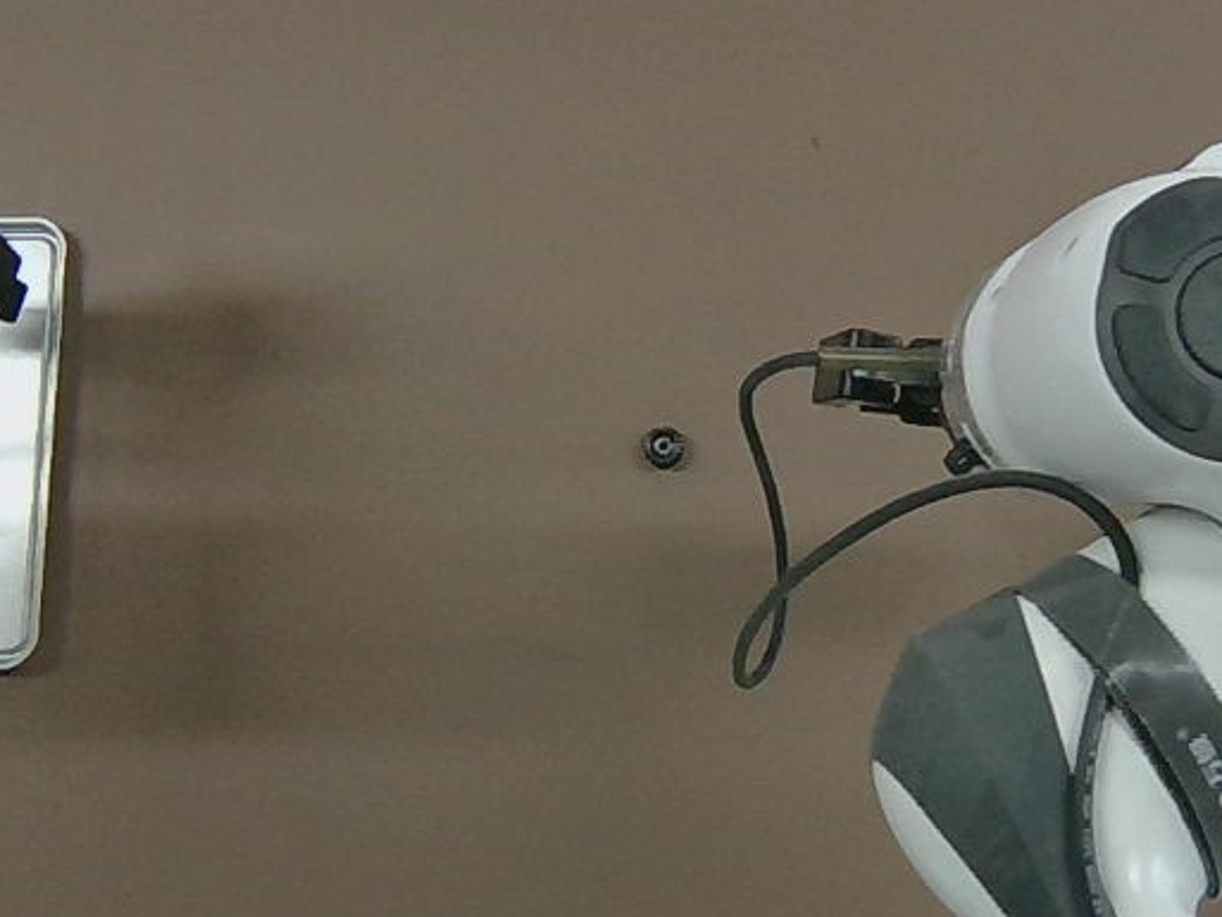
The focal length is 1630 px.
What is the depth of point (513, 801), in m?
0.851
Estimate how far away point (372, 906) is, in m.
0.849
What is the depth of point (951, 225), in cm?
89.6
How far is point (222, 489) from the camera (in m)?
0.874
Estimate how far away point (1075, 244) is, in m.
0.419
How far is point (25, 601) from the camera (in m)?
0.853
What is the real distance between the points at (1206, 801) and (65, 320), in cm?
69.8
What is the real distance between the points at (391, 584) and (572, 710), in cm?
11.7
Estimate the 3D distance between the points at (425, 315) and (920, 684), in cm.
52.6
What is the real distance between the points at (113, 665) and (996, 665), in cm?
59.7
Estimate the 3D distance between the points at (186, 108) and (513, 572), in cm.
31.4
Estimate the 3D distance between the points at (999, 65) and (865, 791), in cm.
40.5
